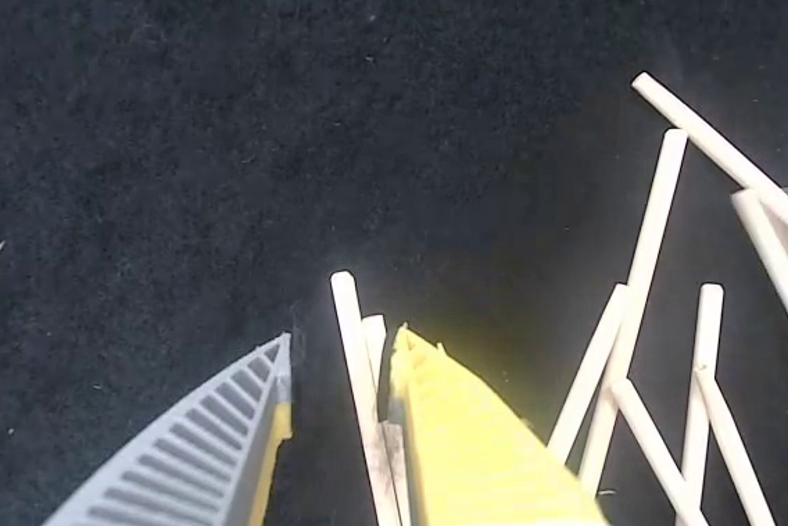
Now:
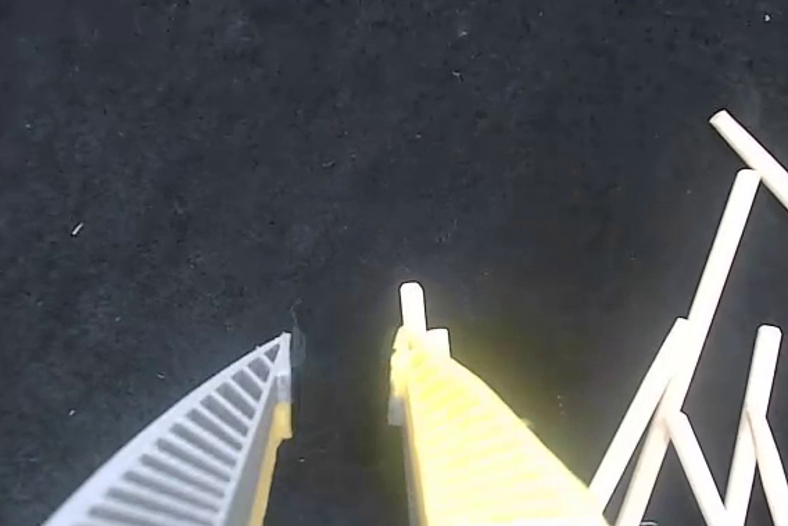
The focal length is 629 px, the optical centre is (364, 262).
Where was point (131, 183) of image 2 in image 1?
[48, 197]
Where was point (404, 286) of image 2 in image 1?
[335, 276]
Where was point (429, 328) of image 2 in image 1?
[364, 315]
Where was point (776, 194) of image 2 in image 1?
[705, 152]
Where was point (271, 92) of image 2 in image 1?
[182, 92]
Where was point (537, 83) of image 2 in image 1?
[453, 61]
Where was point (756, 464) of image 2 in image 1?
[710, 426]
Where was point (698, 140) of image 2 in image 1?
[621, 104]
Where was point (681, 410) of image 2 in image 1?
[627, 377]
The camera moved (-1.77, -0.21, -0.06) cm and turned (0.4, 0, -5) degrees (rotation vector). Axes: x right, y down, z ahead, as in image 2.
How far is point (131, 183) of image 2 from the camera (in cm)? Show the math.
Match in image 1: (48, 197)
Lens distortion: small
Without the rotation = (48, 197) rotated by (-0.4, 0, 5) degrees = (55, 174)
Shift in x = 55 − 131 = -76 px
Pixels from centre = 55 − 364 = -309 px
Depth = (focal length × move right − pixels from centre × move ahead) ÷ shift = (629 × (-1.77) − (-309) × (-0.06)) ÷ (-76) = (-1113.33 − 18.54) ÷ (-76) = -1131.87 ÷ (-76) = 14.9 cm
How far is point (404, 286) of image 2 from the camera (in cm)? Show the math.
Match in image 1: (335, 276)
Lens distortion: small
Without the rotation = (335, 276) rotated by (-0.4, 0, 5) degrees = (334, 278)
Shift in x = 334 − 404 = -70 px
Pixels from centre = 334 − 364 = -30 px
Depth = (focal length × move right − pixels from centre × move ahead) ÷ shift = (629 × (-1.77) − (-30) × (-0.06)) ÷ (-70) = (-1113.33 − 1.8) ÷ (-70) = -1115.13 ÷ (-70) = 15.9 cm
